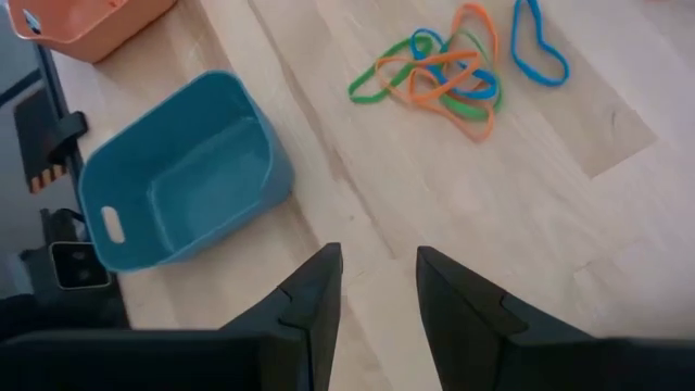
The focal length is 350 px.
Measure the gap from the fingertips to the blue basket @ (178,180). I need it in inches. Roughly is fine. 10 in.
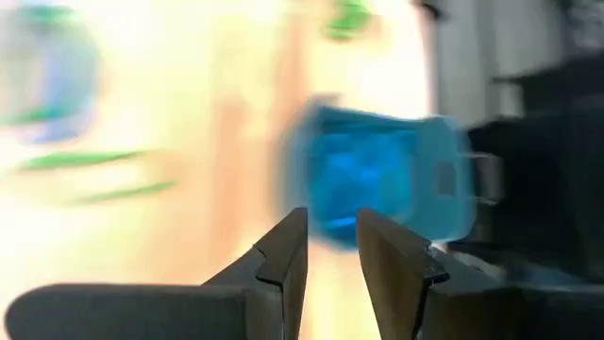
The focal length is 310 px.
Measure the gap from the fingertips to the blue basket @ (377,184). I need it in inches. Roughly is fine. 6 in.
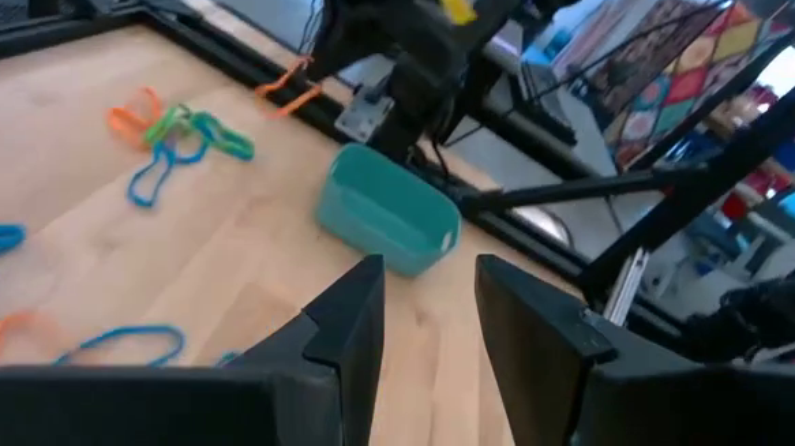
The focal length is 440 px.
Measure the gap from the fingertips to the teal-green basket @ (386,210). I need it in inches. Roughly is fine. 17 in.
